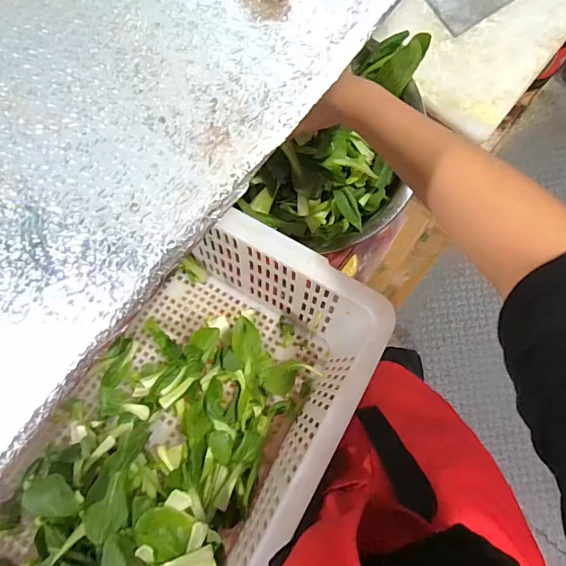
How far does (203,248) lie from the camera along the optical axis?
61.4 cm

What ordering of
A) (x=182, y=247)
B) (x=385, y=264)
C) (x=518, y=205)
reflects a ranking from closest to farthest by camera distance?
(x=182, y=247) → (x=518, y=205) → (x=385, y=264)

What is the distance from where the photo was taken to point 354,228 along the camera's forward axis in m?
0.549

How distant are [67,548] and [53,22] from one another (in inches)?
22.05

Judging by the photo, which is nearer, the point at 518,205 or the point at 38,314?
the point at 38,314

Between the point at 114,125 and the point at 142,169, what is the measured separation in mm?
27

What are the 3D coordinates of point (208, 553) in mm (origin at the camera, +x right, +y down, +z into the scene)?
(-79, 298, 528)

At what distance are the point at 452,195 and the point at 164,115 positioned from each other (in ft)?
0.643

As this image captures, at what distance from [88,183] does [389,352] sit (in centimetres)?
112.6

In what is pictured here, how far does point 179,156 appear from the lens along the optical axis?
19.7 cm

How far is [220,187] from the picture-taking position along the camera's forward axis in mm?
192

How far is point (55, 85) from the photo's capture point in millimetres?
213

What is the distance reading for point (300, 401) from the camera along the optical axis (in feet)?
2.068

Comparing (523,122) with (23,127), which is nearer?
(23,127)

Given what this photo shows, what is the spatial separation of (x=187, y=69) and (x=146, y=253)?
0.086 meters

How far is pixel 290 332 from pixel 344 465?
196 millimetres

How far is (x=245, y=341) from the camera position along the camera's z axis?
0.604m

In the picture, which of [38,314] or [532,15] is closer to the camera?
[38,314]

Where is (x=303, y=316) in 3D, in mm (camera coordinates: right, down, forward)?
(32, 45, 628)

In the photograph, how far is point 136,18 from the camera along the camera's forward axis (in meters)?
0.207

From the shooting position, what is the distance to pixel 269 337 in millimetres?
663

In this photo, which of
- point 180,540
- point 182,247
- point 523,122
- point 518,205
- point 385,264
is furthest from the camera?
point 523,122

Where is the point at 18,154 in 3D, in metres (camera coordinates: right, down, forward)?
(-0.122, -0.061, 0.215)
